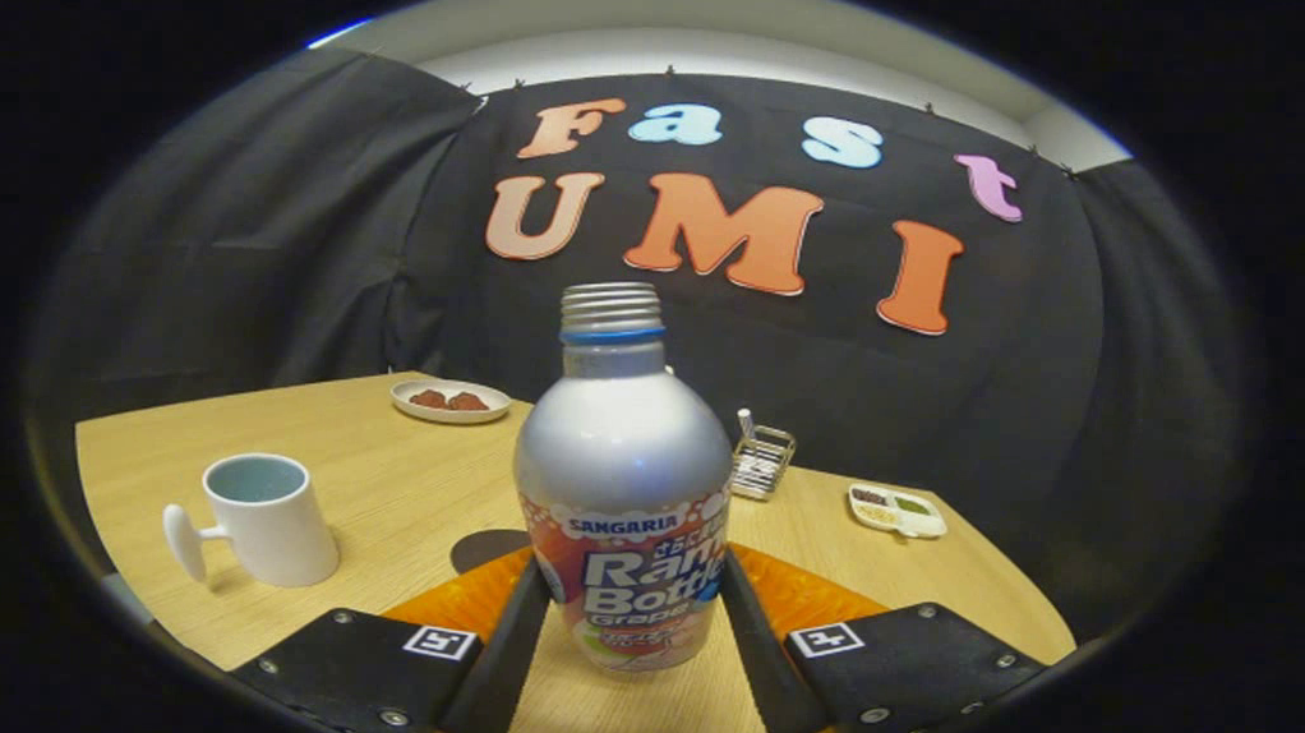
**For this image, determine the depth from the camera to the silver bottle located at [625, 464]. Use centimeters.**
9.6 centimetres

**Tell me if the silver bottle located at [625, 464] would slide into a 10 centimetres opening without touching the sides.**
yes

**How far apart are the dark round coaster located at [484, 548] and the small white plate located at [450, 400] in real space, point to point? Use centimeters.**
42.2 centimetres

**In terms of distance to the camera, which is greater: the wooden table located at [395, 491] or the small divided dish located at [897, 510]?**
the small divided dish

